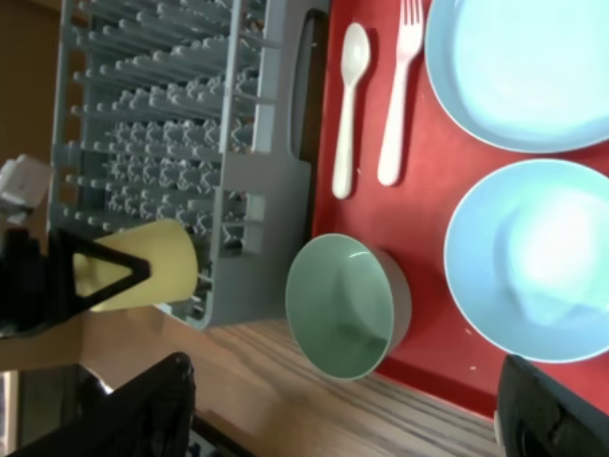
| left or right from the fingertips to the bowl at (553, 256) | right |
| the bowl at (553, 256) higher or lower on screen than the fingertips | higher |
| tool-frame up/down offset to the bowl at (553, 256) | down: 3.0 inches |
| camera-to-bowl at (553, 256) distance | 11.5 inches |
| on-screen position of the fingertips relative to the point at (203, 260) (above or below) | below |
